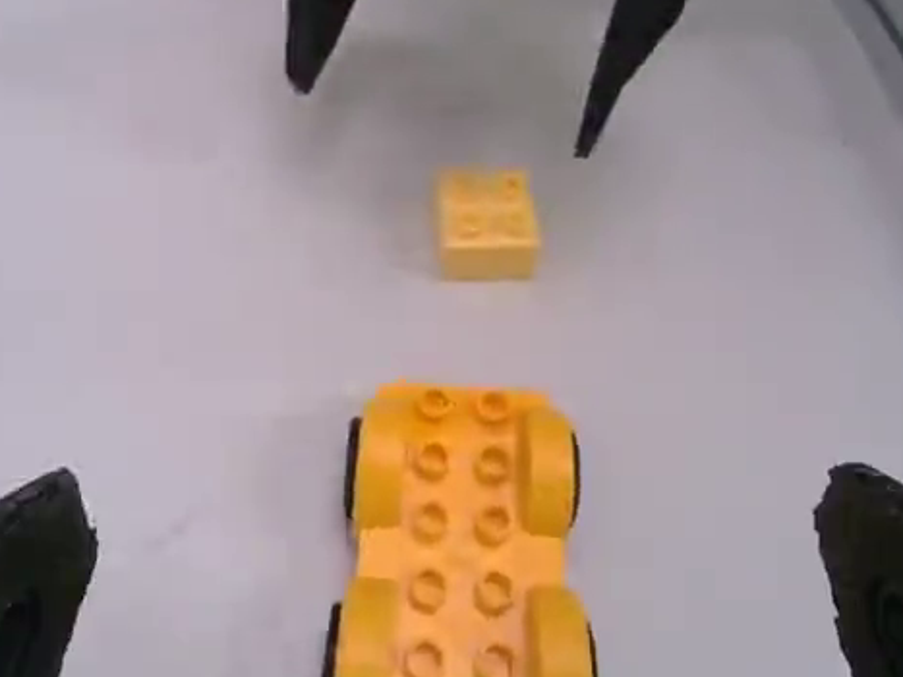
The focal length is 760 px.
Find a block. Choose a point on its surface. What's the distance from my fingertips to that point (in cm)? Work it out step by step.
Where the fingertips would meet: at (457, 509), depth ≈ 9.5 cm
Block: at (490, 227), depth ≈ 25.6 cm
Ahead = object depth - fingertip depth = 25.6 - 9.5 = 16.1 cm
Right of the fingertips ≈ 1.2 cm
Down from the fingertips ≈ -3.7 cm
Straight-line distance = sqrt(ahead^2 + right^2 + down^2) = sqrt(16.1^2 + 1.2^2 + (-3.7)^2) = 16.6 cm
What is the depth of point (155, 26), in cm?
34.2
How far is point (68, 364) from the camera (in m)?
0.230
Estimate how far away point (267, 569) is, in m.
0.198
